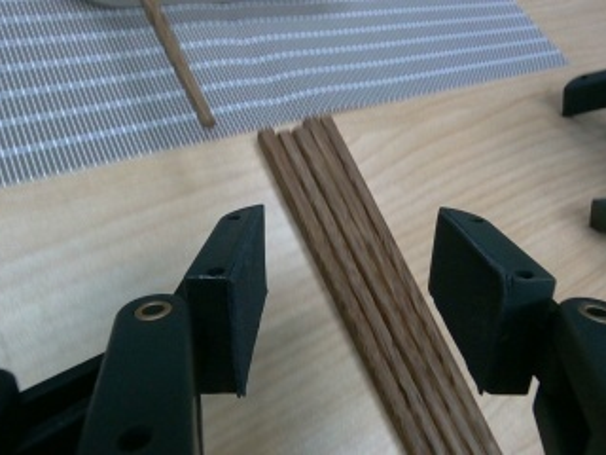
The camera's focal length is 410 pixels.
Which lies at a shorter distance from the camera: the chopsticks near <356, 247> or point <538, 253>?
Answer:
The chopsticks near <356, 247>
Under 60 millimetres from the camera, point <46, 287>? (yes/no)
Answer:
No
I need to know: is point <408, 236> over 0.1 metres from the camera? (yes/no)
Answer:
Yes
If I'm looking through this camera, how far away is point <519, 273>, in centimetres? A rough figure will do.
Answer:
~7 centimetres
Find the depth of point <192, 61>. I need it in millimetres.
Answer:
~181 millimetres
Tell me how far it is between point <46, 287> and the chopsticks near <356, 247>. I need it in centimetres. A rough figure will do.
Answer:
~10 centimetres
